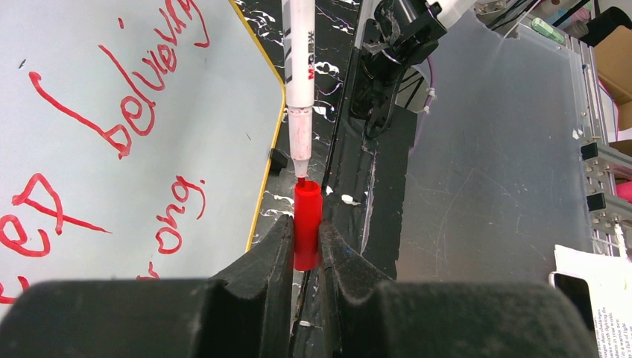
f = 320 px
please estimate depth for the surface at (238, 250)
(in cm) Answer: Around 33.9 centimetres.
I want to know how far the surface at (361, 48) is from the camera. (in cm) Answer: Around 51.8 centimetres.
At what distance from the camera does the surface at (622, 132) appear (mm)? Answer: Around 1100 millimetres.
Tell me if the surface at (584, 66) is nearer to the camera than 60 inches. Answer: Yes.
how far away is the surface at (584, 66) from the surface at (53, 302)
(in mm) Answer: Around 1013 millimetres.
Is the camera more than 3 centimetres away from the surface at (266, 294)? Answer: Yes.
